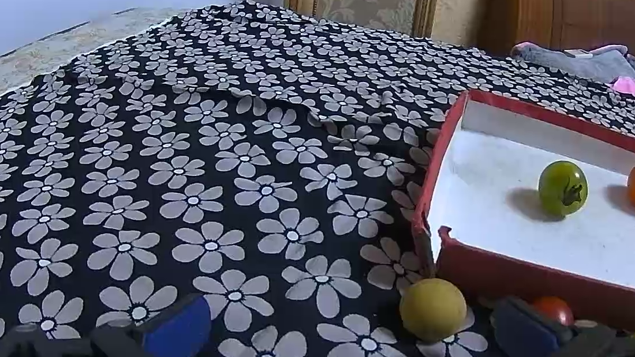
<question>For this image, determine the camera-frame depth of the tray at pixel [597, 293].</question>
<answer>It's 16.6 cm away.</answer>
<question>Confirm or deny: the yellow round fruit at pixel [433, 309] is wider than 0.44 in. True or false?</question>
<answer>true</answer>
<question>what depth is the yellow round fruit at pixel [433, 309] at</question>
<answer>That's 16.0 cm.</answer>
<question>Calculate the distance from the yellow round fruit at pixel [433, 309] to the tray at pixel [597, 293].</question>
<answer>Straight line: 7.8 cm.</answer>
